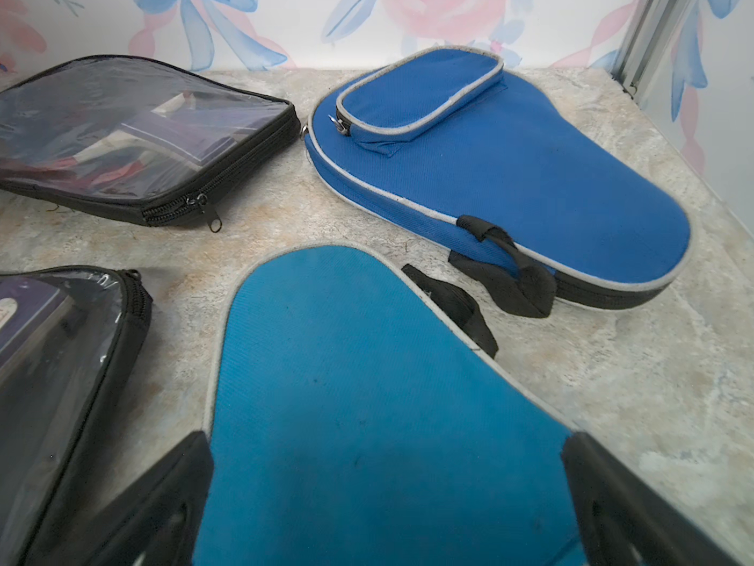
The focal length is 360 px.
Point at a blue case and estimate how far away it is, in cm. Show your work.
Pixel: (439, 141)
Edges: (354, 80), (658, 292)
Size in the image = √((658 − 354)² + (292 − 80)²) = 371 px
Actual size ≈ 27.0 cm
Depth = focal length × actual size / size in the image = 360 × 27.0 / 371 = 26.2 cm
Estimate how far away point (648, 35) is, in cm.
42.7
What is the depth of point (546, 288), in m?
0.21
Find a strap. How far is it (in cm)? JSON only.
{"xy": [525, 295], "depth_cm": 21.2}
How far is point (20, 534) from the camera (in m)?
0.15
